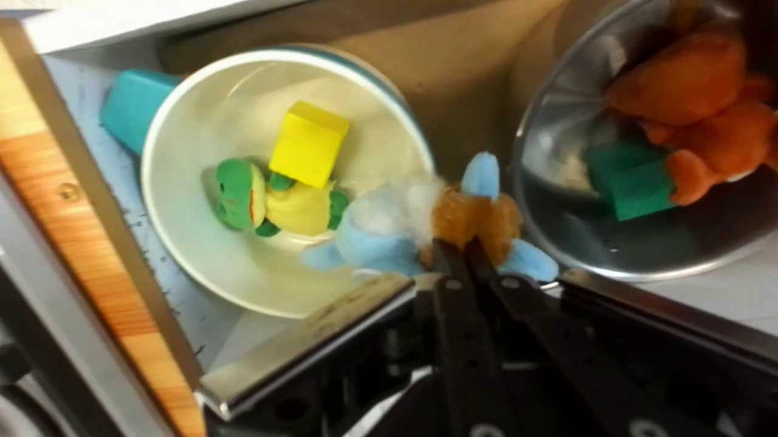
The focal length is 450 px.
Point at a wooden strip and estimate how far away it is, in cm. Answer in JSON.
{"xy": [47, 164], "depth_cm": 16.0}
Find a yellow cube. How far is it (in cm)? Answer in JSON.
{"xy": [314, 129], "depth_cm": 19.8}
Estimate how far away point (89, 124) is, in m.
0.171
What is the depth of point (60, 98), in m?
0.161
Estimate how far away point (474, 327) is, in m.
0.102
